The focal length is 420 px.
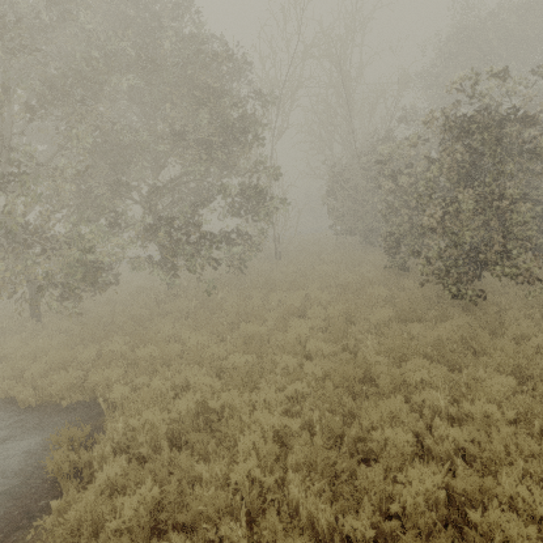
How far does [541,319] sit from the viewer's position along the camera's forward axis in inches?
402

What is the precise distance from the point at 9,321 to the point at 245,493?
491 inches

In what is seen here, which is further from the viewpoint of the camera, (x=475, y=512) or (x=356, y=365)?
(x=356, y=365)

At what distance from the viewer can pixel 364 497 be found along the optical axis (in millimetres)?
5079

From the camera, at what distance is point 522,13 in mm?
22954

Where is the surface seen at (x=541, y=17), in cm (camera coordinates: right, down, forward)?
(1468, -1404, 2302)

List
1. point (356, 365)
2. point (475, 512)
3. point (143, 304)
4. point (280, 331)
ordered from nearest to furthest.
1. point (475, 512)
2. point (356, 365)
3. point (280, 331)
4. point (143, 304)

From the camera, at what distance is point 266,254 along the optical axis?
22.1m

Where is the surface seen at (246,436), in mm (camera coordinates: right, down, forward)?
(-374, 2129, 5885)

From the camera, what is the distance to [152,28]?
12.7m

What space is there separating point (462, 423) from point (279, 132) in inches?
622

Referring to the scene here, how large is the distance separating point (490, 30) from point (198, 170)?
63.7 feet

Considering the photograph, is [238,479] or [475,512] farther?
[238,479]

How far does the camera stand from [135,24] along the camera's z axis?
41.5 ft

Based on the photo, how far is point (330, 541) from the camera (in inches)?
194

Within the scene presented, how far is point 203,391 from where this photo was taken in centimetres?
746

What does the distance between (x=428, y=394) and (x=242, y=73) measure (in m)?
13.9

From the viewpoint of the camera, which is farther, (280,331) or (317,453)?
(280,331)

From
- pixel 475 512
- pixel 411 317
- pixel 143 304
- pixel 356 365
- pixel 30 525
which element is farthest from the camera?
pixel 143 304

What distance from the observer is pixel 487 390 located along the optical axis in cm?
708

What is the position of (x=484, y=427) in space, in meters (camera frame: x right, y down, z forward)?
(2.77, 2.00, 6.25)

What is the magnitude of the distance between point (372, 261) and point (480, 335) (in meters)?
10.4

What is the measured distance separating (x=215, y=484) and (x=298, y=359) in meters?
3.98
